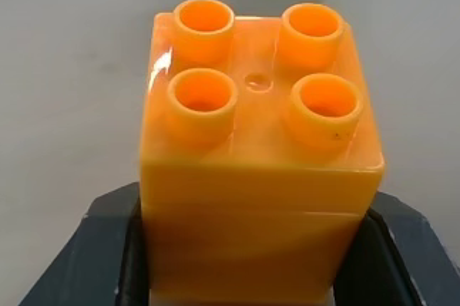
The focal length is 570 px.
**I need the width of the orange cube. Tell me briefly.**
Roughly 3.2 centimeters.

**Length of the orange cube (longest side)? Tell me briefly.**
Roughly 4.6 centimeters at its longest.

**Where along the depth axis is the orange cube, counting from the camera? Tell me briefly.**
7.6 centimeters from the camera.

